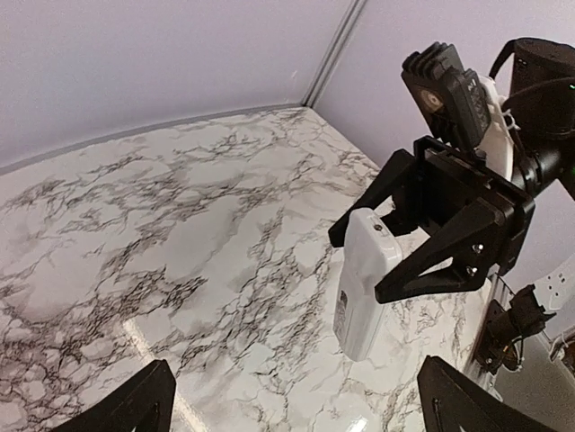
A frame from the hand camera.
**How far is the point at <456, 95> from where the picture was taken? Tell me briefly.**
Close to 113 millimetres.

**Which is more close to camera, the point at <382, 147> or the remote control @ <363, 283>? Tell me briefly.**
The remote control @ <363, 283>, it seems.

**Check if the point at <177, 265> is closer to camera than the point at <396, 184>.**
No

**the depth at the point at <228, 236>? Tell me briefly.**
439 millimetres.

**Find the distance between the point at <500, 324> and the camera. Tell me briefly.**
486 millimetres or so.

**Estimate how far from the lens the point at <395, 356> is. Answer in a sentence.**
The depth is 407 millimetres.

